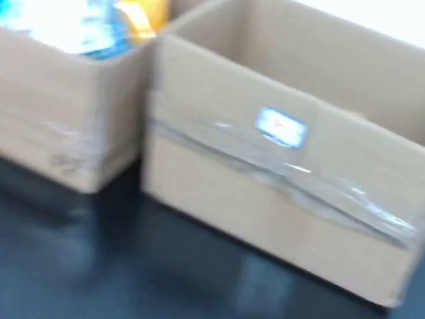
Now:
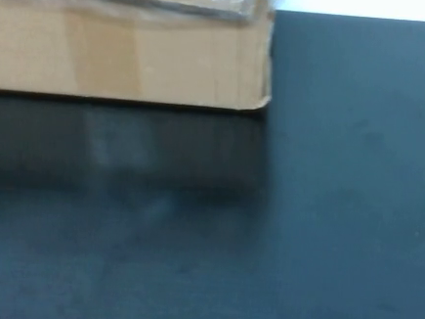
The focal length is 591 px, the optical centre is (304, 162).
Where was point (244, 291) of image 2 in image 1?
out of view
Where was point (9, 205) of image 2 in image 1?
out of view
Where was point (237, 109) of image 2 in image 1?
[367, 299]
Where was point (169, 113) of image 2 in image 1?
[313, 283]
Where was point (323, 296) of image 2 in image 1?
out of view
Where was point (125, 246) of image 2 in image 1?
out of view
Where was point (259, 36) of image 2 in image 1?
[409, 259]
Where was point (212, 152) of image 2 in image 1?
out of view
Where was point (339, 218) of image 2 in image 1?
out of view
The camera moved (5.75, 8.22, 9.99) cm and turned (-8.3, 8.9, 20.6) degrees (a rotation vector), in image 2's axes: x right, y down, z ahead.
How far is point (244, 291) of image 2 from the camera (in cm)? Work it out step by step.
Match in image 1: out of view, so can't triangulate
Estimated depth ≈ 36.8 cm
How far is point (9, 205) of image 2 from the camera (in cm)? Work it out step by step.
Match in image 1: out of view, so can't triangulate
Estimated depth ≈ 39.7 cm
